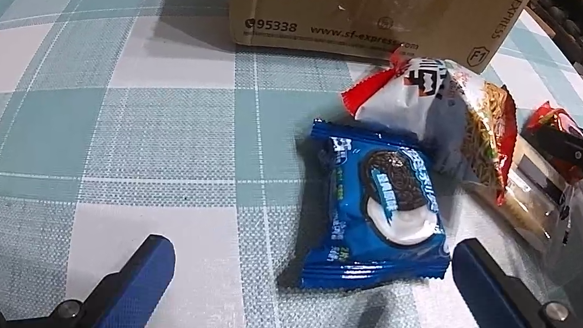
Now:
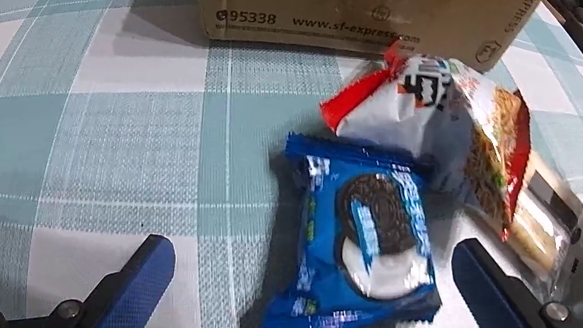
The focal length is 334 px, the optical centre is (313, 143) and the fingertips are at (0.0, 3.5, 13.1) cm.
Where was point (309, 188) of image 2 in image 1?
[335, 161]
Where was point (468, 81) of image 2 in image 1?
[461, 74]
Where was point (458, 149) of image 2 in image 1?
[455, 131]
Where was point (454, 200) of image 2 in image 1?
[454, 178]
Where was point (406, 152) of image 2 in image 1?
[413, 134]
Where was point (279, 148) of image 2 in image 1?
[305, 134]
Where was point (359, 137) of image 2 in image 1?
[374, 122]
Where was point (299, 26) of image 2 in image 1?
[316, 34]
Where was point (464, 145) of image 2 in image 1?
[460, 127]
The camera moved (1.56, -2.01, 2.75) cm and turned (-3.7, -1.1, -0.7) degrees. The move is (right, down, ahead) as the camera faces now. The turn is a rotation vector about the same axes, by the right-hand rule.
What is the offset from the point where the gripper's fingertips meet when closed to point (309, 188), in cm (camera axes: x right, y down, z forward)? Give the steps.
Match in image 1: (335, 161)
Lens distortion: small
Without the rotation = (335, 161) rotated by (3.7, 1.1, 0.7) degrees = (341, 140)
Shift in y = 140 - 188 = -48 px
Pixels from centre = 140 - 143 = -3 px
Depth = (focal length * move down - pixels from centre * move ahead) / shift = (334 * (-2.01) - (-3) * 2.75) / (-48) = (-671.34 - (-8.25)) / (-48) = -663.09 / (-48) = 13.8 cm
Right of the camera = (x - centre x) * depth / focal length = (309 - 313) * 13.8 / 334 = -0.2 cm
Down from the camera = (y - centre y) * depth / focal length = (188 - 143) * 13.8 / 334 = 1.9 cm
Offset = (right, down, depth) - fingertips = (-0.2, 1.9, 13.8) - (0.0, 3.5, 13.1) = (-0.2, -1.6, 0.7) cm
Between the fingers? maybe
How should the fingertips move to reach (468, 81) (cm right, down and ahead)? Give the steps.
Match in image 1: (461, 74)
Lens distortion: noticeable, but triangulation still works here
Without the rotation = (461, 74) rotated by (3.7, 1.1, 0.7) degrees = (472, 52)
Shift in y = 52 - 81 = -29 px
Pixels from centre = 52 - 143 = -91 px
Depth = (focal length * move down - pixels from centre * move ahead) / shift = (334 * (-2.01) - (-91) * 2.75) / (-29) = (-671.34 - (-250.25)) / (-29) = -421.09 / (-29) = 14.5 cm
Right of the camera ~ 7.4 cm
Down from the camera ~ -3.0 cm
Offset = (right, down, depth) - fingertips = (7.4, -3.0, 14.5) - (0.0, 3.5, 13.1) = (7.4, -6.5, 1.4) cm
Between the fingers? no
